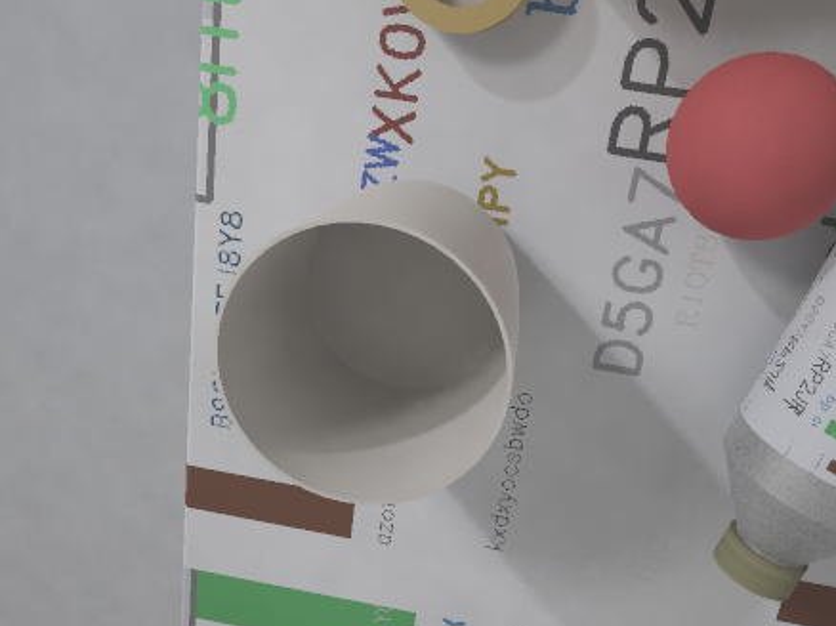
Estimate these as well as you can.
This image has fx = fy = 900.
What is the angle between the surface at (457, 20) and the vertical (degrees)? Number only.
90

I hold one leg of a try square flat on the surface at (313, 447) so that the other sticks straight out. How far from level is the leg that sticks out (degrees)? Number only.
1

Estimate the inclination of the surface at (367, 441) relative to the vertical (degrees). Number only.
1

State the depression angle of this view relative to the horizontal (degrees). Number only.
71

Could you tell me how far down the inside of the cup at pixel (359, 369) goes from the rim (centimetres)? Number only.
8.5

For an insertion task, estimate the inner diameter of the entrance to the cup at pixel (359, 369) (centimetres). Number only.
8.4

